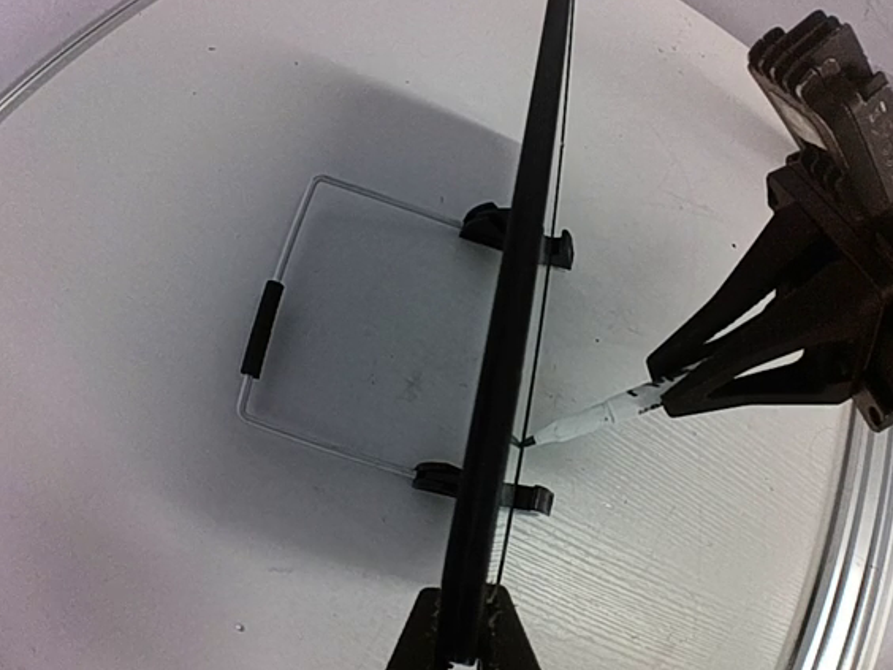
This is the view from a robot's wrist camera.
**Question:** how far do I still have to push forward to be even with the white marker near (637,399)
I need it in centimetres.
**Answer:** 9 cm.

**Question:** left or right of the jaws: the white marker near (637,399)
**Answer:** Right.

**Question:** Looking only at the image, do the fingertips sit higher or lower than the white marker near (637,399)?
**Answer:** Lower.

